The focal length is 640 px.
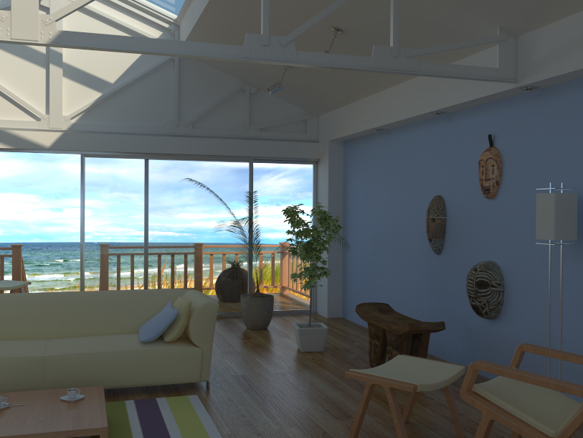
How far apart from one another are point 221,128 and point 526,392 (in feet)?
17.8

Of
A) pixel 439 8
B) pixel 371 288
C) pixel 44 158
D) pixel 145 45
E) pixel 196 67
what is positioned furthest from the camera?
pixel 44 158

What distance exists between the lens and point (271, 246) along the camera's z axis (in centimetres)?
811

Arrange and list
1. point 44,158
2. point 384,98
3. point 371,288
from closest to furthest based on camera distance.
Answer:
1. point 384,98
2. point 371,288
3. point 44,158

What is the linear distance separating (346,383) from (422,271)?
5.38ft

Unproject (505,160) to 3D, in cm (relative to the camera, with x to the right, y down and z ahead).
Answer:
(164, -45, 491)

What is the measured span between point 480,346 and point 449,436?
5.18 feet

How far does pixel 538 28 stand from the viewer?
425 centimetres

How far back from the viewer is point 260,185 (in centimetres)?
806

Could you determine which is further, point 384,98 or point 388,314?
point 384,98

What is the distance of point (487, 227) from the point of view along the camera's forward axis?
5115 millimetres

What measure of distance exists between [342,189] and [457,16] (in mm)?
3657

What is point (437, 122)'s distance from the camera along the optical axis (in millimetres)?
5851

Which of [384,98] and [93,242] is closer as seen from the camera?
[384,98]

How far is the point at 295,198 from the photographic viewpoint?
26.9 feet

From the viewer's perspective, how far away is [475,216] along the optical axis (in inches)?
208

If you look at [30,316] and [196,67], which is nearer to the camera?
[30,316]

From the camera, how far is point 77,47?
354 centimetres

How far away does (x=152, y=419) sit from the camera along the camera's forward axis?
156 inches

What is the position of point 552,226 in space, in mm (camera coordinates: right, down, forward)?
(1654, 48, 4054)

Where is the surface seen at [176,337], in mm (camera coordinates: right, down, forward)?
(-841, 859, 4623)

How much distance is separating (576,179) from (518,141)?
67 centimetres

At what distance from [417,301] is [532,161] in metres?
2.05
